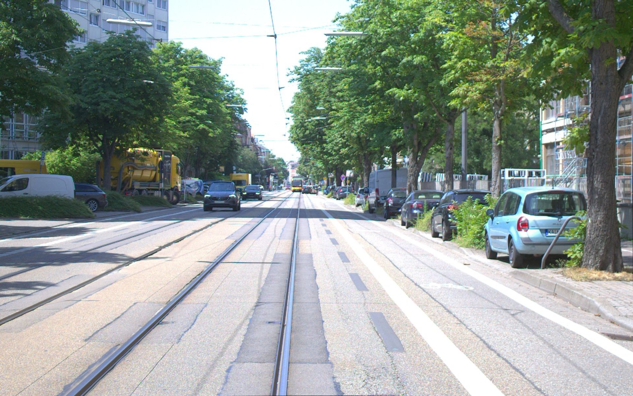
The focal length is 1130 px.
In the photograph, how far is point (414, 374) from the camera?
30.1 ft

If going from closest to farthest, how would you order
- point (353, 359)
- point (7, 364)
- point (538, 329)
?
1. point (7, 364)
2. point (353, 359)
3. point (538, 329)

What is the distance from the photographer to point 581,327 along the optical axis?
42.6 ft

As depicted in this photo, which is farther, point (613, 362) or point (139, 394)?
point (613, 362)

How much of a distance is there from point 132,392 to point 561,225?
582 inches

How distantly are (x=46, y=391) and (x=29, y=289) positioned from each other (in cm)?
809

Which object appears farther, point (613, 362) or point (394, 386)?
point (613, 362)

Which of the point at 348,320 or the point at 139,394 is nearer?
the point at 139,394

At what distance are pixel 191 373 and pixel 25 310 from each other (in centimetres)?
486

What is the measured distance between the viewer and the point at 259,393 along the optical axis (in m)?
8.34

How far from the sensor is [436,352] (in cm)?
1039

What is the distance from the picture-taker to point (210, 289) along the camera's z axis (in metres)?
16.2

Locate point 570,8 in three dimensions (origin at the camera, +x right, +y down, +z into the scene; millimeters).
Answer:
(4223, -3033, 18632)

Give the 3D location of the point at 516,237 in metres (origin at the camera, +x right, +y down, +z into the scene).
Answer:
(4.02, 0.85, 22.47)

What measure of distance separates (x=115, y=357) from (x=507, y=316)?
5462 mm

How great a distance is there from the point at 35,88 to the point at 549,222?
30996 millimetres

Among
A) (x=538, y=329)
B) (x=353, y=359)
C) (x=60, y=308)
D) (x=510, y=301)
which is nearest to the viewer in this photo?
(x=353, y=359)

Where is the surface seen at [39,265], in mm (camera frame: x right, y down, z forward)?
(-4936, 1271, 20275)

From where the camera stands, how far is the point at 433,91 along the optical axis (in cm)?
3787

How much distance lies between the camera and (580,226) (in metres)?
21.7

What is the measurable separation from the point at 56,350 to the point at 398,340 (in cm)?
333

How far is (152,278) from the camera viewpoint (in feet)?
58.3

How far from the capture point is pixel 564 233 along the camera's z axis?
2177 centimetres
